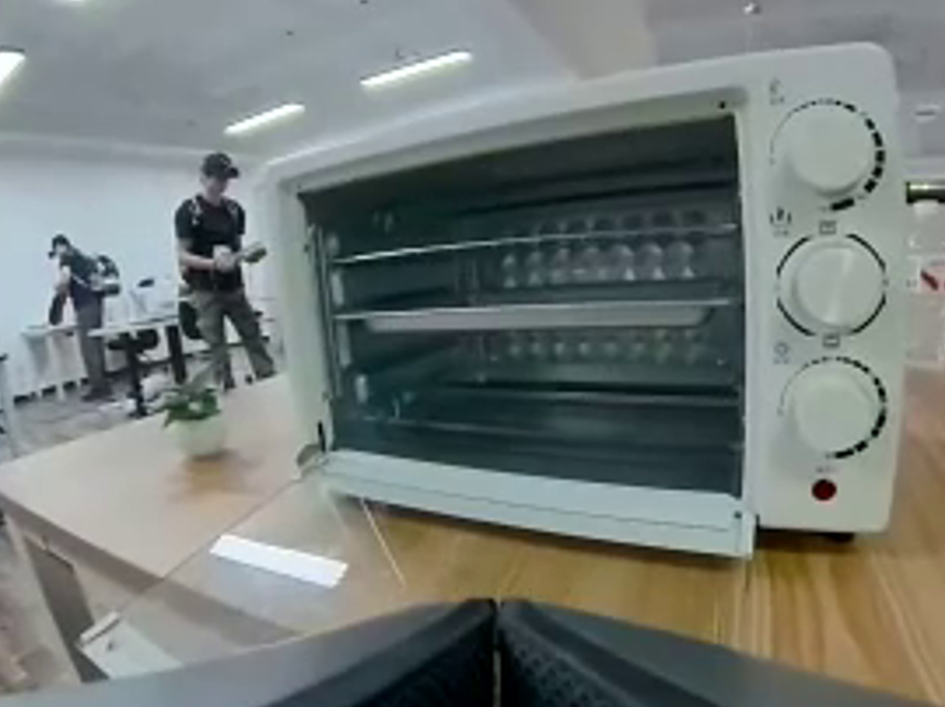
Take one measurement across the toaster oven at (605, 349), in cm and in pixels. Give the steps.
Actual span ~ 25.8 cm
Endpoints: (574, 87), (628, 539)
Span in the image = sqrt((628 - 574)**2 + (539 - 87)**2) = 455 px
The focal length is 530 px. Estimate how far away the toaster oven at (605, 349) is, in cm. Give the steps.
Depth = focal length * actual span / span in the image = 530 * 25.8 / 455 = 30.1 cm
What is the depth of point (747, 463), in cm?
27.4
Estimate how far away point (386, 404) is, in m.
0.477
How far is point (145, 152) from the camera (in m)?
5.548
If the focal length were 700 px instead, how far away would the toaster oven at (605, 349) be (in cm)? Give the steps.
Depth = focal length * actual span / span in the image = 700 * 25.8 / 455 = 39.7 cm
